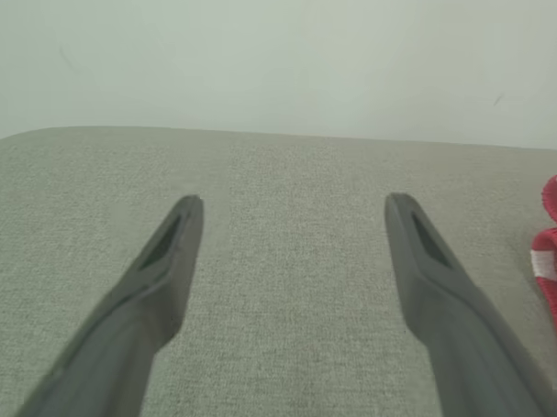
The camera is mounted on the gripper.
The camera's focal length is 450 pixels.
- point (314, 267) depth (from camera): 0.275 meters.
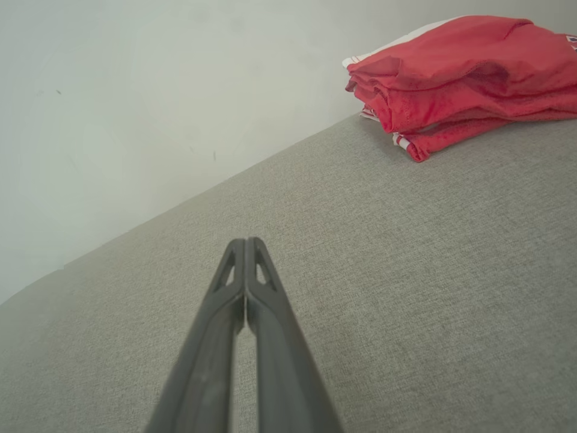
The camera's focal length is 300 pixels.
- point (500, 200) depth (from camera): 0.207 meters.
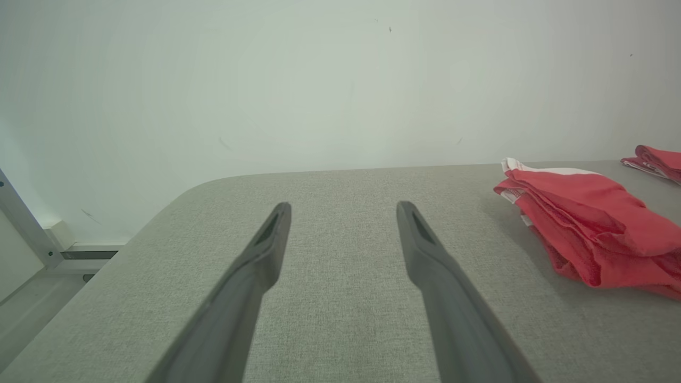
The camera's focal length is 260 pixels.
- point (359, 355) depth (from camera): 0.200 meters.
